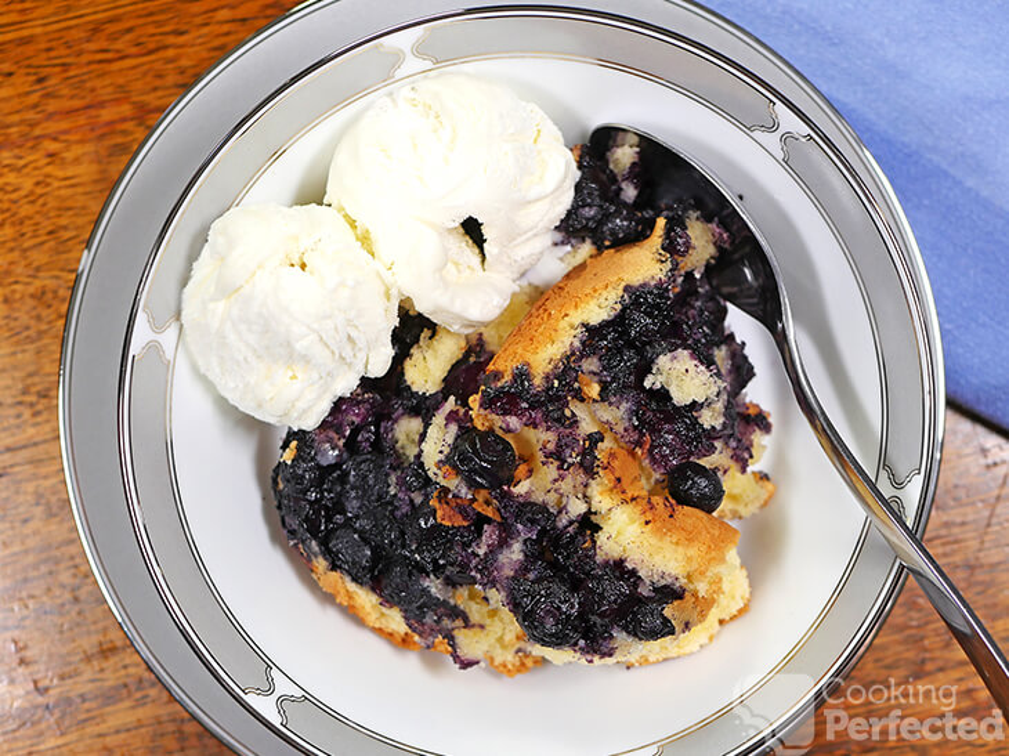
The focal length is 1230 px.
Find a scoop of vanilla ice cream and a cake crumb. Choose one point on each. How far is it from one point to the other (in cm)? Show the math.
Scoop of vanilla ice cream: pixel (448, 187), depth ≈ 27.6 cm
Cake crumb: pixel (683, 378), depth ≈ 28.3 cm
Offset in the image plane ≈ 6.9 cm
Depth offset = 28.3 − 27.6 = 0.7 cm
Total distance = √(offset in the image plane² + depth offset²) = √(6.9² + 0.7²) = 6.9 cm
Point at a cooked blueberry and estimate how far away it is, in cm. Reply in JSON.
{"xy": [546, 610], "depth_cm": 27.6}
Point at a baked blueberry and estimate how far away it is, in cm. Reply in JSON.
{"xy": [483, 459], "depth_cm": 27.1}
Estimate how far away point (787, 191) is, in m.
0.298
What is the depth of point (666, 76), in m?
0.293
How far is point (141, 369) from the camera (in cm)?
28.5
